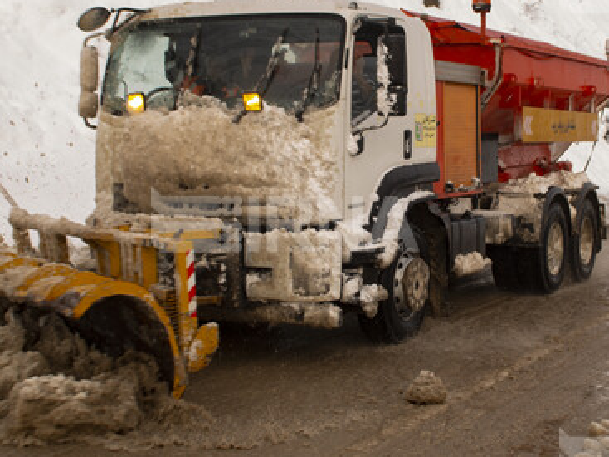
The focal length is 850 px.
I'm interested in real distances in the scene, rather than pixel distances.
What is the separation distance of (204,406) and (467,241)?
3.94 m

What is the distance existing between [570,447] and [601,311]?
4356 mm

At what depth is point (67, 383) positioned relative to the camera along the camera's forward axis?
215 inches

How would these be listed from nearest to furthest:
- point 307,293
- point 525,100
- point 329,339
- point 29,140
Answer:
point 307,293 → point 329,339 → point 525,100 → point 29,140

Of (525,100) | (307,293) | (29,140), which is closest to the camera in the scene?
(307,293)

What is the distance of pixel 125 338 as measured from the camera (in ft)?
19.6

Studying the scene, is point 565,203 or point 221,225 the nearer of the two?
point 221,225

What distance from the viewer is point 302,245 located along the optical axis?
643 cm

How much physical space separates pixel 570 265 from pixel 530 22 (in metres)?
17.2

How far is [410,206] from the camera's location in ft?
25.3

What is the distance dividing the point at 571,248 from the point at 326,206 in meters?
5.33

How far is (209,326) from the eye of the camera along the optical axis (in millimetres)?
6204

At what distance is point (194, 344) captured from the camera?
5.99 m

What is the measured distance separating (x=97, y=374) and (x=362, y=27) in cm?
330

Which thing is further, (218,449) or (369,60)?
(369,60)

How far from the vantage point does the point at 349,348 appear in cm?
746

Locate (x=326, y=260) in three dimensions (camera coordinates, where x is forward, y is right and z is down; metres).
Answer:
(6.46, 0.18, 0.23)

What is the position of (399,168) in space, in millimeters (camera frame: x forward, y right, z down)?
(7383, 838, -525)

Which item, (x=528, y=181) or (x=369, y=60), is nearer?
(x=369, y=60)

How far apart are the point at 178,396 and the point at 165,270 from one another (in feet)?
2.74

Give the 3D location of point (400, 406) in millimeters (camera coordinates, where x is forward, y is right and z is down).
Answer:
(5865, 674, 1213)

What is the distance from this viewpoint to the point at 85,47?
24.1 feet

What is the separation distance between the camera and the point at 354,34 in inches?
266
